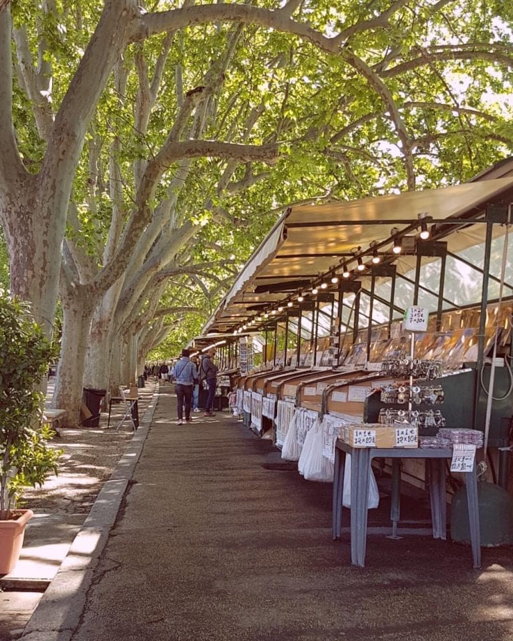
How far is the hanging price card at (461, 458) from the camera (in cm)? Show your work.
Endpoints: (463, 443), (463, 473)
True size ≈ 21.7 cm
Size in the image = 473 - 443 = 30 px
Focal length ≈ 710 px
Distance from the camera = focal length * true size / size in the image = 710 * 21.7 / 30 = 513.6 cm
